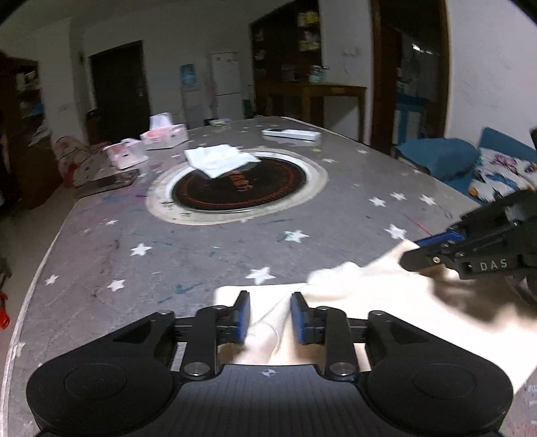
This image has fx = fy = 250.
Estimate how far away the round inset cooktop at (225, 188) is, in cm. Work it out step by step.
Actual span ≈ 22.8 cm
Edges: (173, 199), (305, 173)
Span in the image = √((305 - 173)² + (199 - 173)²) = 135 px
Distance from the camera = focal length × actual span / span in the image = 250 × 22.8 / 135 = 42.2 cm
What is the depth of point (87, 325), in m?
0.178
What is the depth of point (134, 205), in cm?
37.0
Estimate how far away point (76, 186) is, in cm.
240.8
